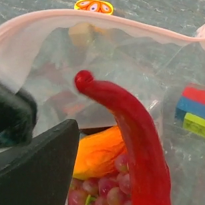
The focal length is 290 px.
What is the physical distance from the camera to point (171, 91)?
15.90 inches

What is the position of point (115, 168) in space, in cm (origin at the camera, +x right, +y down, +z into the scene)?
(1.4, 6.7, 30.1)

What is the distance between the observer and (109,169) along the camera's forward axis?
30.3 cm

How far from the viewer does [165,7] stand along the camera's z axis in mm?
491

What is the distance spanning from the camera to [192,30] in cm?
45.8

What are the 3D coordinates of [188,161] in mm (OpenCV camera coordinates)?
(109, 75, 355)

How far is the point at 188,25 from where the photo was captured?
464mm

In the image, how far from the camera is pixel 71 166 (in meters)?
0.143

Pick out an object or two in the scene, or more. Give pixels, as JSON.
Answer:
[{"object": "red chili", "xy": [131, 144]}, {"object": "zipper", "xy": [103, 18]}]

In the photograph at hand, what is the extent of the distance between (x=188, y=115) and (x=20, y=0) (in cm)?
37.0

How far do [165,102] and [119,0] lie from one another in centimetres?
22.2

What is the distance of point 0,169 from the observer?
91mm

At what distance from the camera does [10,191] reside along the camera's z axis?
0.091 m
